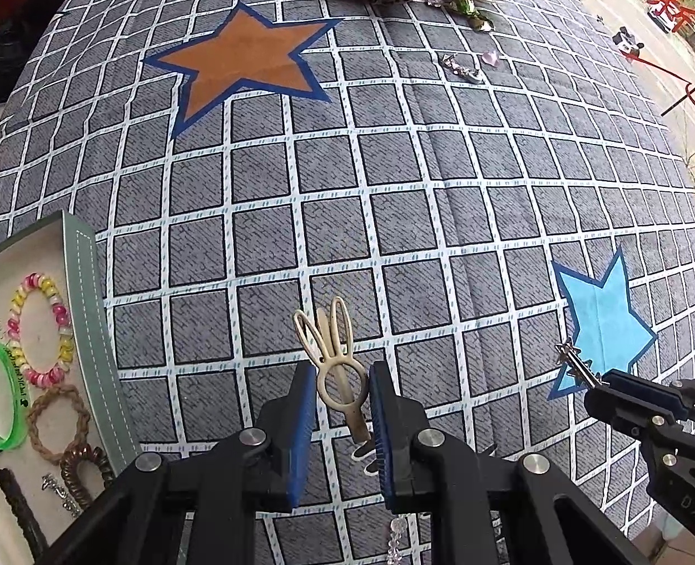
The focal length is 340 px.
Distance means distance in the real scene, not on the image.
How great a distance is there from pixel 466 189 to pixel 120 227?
219mm

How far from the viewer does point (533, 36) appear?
0.259 metres

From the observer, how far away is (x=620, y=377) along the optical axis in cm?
13.7

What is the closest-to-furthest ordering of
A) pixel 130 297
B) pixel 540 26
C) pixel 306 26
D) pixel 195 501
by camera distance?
pixel 195 501 < pixel 130 297 < pixel 306 26 < pixel 540 26

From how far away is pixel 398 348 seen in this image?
0.594 ft

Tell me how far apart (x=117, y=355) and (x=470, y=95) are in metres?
0.300

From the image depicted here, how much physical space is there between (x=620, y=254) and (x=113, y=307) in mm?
364

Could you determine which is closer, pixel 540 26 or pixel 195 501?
pixel 195 501

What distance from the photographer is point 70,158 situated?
185mm

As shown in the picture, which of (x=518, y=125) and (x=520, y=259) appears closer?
(x=520, y=259)

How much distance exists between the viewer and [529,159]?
0.217 m

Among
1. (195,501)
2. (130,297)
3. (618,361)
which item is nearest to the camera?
(195,501)

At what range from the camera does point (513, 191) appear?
0.210m

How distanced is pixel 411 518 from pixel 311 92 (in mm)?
278

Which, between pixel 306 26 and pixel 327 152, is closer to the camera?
pixel 327 152

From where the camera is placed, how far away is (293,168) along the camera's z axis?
19.6 centimetres

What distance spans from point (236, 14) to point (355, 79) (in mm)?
140

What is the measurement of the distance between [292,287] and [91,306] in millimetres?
118

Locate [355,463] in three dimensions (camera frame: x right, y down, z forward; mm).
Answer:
(4, 97, 166)

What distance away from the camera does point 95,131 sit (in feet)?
0.620

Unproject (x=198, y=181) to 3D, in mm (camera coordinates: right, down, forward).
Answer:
(-90, -61, 188)

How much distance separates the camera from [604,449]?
0.179 metres

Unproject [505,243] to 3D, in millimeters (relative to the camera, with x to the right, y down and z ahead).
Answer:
(100, -25, 200)
